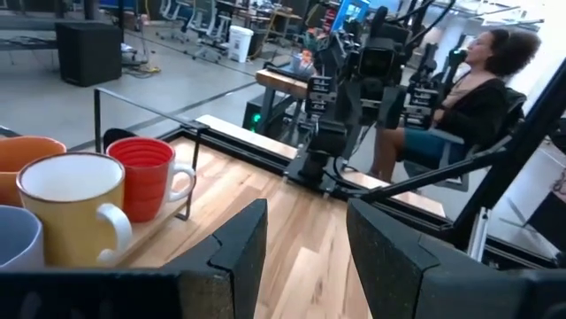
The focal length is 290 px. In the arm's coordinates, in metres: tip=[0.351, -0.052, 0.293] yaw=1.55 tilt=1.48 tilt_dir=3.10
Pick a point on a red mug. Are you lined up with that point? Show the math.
Red mug: pixel (144, 154)
Going straight down, the gripper lands: below the image
Error right in the image: about -0.186 m
Error up in the image: about 0.296 m
Image right, in the arm's axes = (cos(yaw), sin(yaw)) = (cos(1.55), sin(1.55)) = (0.021, 1.000)
Image up, in the arm's axes = (-sin(yaw), cos(yaw)) = (-1.000, 0.021)
Move = error right * image right + error up * image up = -0.186 * (0.021, 1.000) + 0.296 * (-1.000, 0.021) = (-0.300, -0.180) m
Target = tip + move = (0.351, -0.052) + (-0.300, -0.180) = (0.051, -0.232) m
Length of the move = sqrt((-0.300)^2 + (-0.180)^2) = 0.350 m
Lined up (within 0.02 m)? 0.350 >= 0.02, so no
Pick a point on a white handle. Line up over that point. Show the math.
White handle: pixel (109, 213)
Going straight down, the gripper lands: below the image
Error right in the image: about -0.155 m
Error up in the image: about 0.144 m
Image right, in the arm's axes = (cos(yaw), sin(yaw)) = (cos(1.55), sin(1.55)) = (0.021, 1.000)
Image up, in the arm's axes = (-sin(yaw), cos(yaw)) = (-1.000, 0.021)
Move = error right * image right + error up * image up = -0.155 * (0.021, 1.000) + 0.144 * (-1.000, 0.021) = (-0.147, -0.152) m
Target = tip + move = (0.351, -0.052) + (-0.147, -0.152) = (0.204, -0.204) m
Length of the move = sqrt((-0.147)^2 + (-0.152)^2) = 0.211 m
Lined up already (within 0.02 m)? 0.211 >= 0.02, so no
